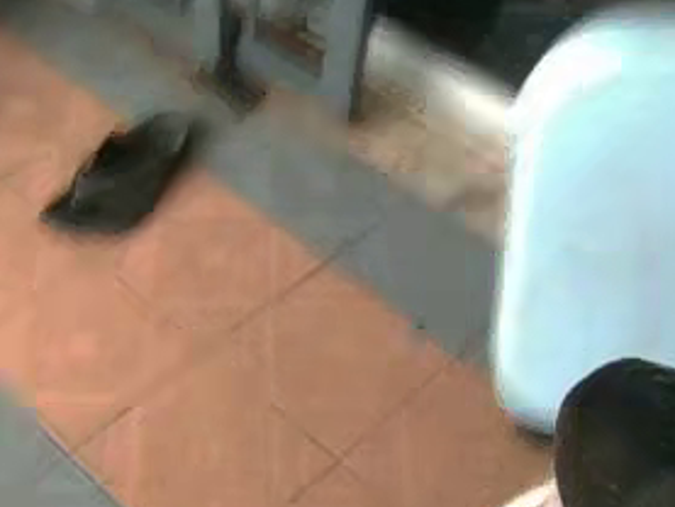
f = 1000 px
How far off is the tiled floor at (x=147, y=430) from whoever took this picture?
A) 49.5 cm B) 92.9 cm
B
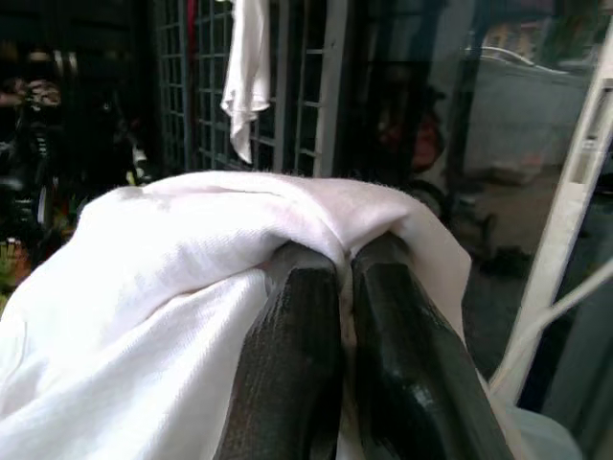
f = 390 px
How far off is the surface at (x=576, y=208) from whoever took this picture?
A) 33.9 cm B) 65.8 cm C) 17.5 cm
B
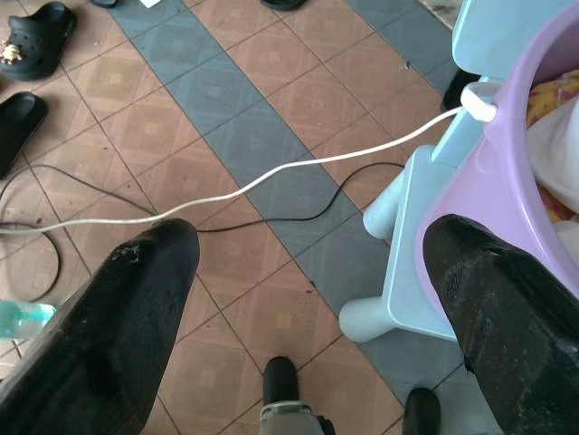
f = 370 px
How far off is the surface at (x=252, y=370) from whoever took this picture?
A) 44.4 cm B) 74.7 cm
B
